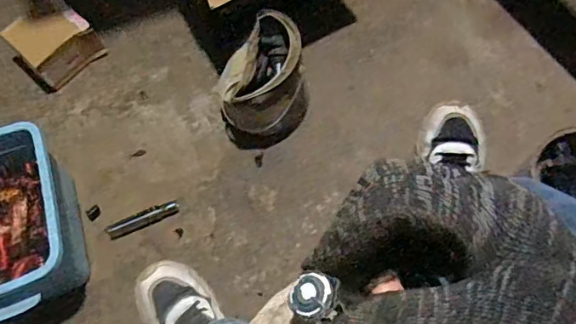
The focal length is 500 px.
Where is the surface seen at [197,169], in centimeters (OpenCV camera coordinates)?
(-16.0, 1.4, 87.3)

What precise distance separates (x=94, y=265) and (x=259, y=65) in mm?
442

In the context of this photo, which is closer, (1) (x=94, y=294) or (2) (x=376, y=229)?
(2) (x=376, y=229)

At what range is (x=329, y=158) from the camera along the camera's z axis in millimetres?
852

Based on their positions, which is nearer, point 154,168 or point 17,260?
point 17,260

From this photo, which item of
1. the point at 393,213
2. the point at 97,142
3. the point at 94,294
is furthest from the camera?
the point at 97,142

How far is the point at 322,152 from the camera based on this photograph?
2.811 ft

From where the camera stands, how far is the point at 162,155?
0.900 m

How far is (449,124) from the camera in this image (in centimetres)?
71.6

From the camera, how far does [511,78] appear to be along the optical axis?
88.1cm

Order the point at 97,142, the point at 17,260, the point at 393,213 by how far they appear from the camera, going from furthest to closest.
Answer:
the point at 97,142, the point at 17,260, the point at 393,213

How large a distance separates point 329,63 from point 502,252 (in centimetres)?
74.8

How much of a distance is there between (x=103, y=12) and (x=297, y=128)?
17.28 inches

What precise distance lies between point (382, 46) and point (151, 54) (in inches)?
17.35

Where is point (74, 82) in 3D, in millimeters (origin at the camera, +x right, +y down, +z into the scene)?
(-412, -153, 947)

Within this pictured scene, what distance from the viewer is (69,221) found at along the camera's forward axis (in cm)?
78.3

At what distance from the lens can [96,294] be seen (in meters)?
0.815

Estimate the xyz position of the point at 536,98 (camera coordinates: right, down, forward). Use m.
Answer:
(0.420, -0.108, 0.864)

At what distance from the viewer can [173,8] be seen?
0.961 m

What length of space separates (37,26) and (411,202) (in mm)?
943

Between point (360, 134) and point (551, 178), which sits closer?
point (551, 178)

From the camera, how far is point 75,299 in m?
0.786

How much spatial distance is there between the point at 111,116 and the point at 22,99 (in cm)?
18.6
